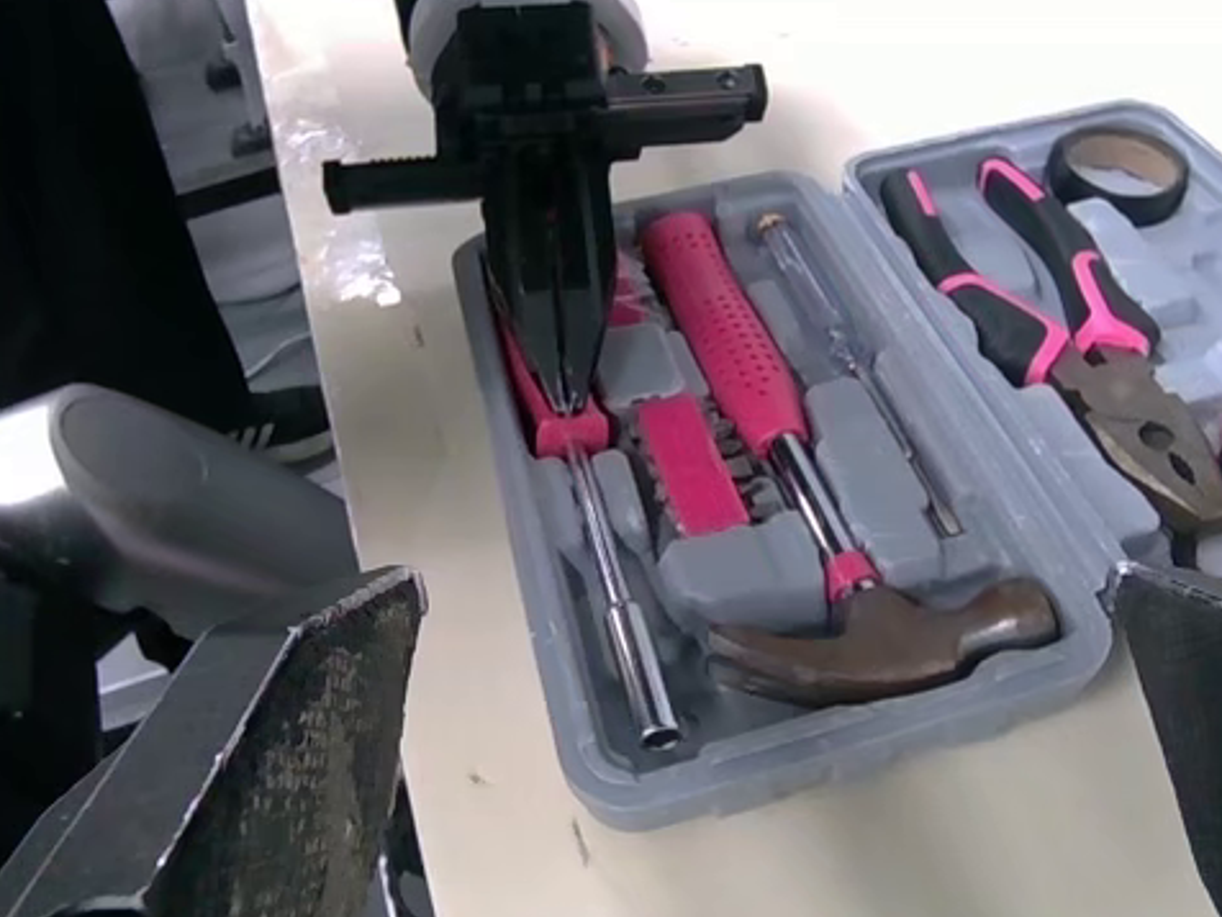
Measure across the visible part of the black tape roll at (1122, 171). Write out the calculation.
True span ≈ 4.2 cm
Edges: (1054, 150), (1184, 192)
Span in the image = √((1184 − 1054)² + (192 − 150)²) = 137 px
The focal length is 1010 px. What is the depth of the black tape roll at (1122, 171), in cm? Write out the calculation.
Distance = focal length × true span / span in the image = 1010 × 4.2 / 137 = 31.0 cm
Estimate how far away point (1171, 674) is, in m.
0.091
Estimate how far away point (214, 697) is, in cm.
6.7
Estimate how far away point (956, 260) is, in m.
0.294
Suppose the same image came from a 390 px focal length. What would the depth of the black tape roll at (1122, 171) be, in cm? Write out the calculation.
Distance = focal length × true span / span in the image = 390 × 4.2 / 137 = 12.0 cm
